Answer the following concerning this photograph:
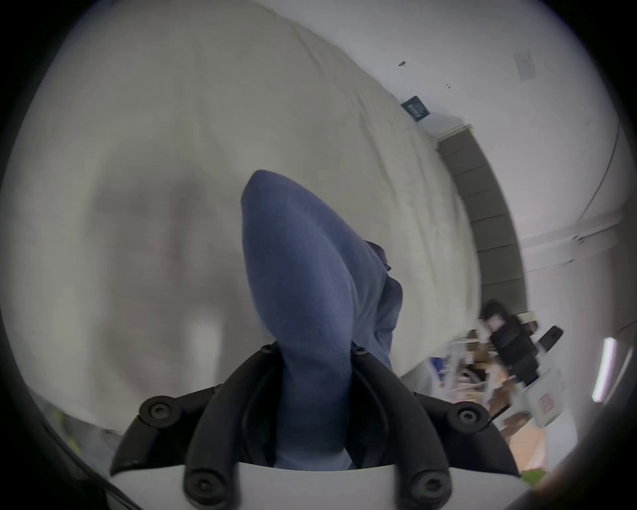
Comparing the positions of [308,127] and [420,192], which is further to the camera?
[420,192]

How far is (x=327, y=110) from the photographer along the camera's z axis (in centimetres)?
27.1

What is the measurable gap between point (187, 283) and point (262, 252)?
0.299ft

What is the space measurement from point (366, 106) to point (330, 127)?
0.829 feet

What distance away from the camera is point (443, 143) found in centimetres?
91.9

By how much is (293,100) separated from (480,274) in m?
0.995

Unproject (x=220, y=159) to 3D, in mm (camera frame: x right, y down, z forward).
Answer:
(-92, -90, 146)

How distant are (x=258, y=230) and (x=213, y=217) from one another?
9.1 cm

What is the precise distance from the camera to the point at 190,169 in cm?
12.8

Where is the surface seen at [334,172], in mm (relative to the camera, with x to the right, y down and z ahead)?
(22, -114, 243)

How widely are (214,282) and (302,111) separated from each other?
0.261 metres

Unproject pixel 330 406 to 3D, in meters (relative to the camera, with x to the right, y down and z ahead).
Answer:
(0.006, 0.071, 0.071)

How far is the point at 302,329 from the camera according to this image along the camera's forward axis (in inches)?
2.98

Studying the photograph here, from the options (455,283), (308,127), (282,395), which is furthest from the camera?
(455,283)

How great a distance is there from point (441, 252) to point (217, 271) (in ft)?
1.777

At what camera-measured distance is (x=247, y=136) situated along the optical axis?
0.547ft

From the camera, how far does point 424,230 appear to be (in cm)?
41.3

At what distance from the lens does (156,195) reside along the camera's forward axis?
11.0 centimetres

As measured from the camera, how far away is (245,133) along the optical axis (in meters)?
0.165

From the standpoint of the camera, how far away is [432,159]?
71.6cm

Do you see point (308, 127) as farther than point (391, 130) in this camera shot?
No

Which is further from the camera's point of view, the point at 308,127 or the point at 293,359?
the point at 308,127

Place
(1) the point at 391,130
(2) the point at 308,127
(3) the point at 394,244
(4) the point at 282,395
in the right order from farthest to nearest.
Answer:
(1) the point at 391,130
(3) the point at 394,244
(2) the point at 308,127
(4) the point at 282,395
